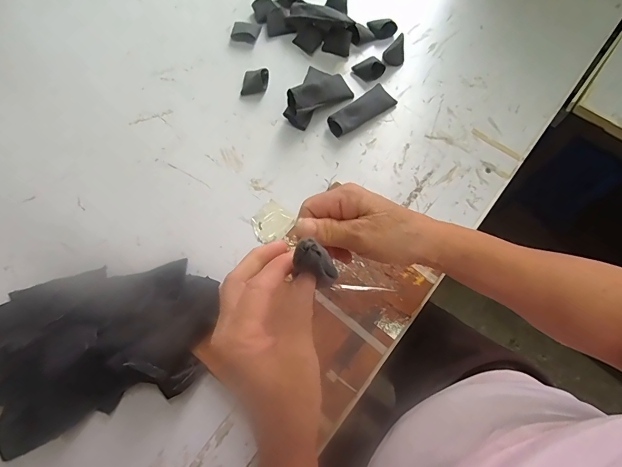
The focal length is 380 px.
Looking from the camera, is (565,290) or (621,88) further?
(621,88)

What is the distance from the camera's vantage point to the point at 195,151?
0.54 meters

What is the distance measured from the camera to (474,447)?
32.2 cm

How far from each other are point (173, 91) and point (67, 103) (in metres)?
0.15

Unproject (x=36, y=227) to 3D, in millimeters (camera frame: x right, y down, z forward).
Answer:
(-359, -7, 496)

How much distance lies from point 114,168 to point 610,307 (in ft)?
1.89

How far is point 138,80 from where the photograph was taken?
0.58 m

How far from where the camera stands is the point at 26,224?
49.8 centimetres

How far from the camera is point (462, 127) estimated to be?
54.9 centimetres

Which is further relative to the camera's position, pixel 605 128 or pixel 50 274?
pixel 605 128

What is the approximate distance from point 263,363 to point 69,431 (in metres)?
0.33

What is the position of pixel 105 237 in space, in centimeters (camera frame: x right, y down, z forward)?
(-26.4, 0.5, 48.6)

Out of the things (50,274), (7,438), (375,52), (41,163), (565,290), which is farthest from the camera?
(375,52)

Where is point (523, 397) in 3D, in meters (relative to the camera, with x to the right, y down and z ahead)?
(0.222, 0.170, 0.390)

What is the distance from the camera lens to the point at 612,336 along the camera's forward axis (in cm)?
28.9

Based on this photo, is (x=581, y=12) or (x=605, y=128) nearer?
(x=605, y=128)

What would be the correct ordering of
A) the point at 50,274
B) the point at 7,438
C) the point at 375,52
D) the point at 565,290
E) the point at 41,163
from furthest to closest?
the point at 375,52
the point at 41,163
the point at 50,274
the point at 7,438
the point at 565,290

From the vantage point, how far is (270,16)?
24.36 inches

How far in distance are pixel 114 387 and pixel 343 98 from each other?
1.565ft

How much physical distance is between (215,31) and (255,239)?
1.220 feet

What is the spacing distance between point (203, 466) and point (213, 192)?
0.32 metres

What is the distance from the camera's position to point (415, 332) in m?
0.60

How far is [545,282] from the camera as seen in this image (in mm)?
292
